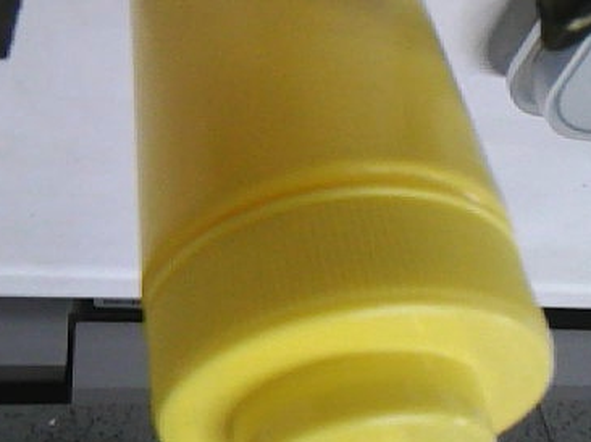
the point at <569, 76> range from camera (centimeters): 25.1
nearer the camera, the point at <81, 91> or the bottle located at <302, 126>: bottle located at <302, 126>
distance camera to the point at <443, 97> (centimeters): 11.8
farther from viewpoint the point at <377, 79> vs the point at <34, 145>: point at <34, 145>
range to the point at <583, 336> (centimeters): 44.6
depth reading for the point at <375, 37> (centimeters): 12.1
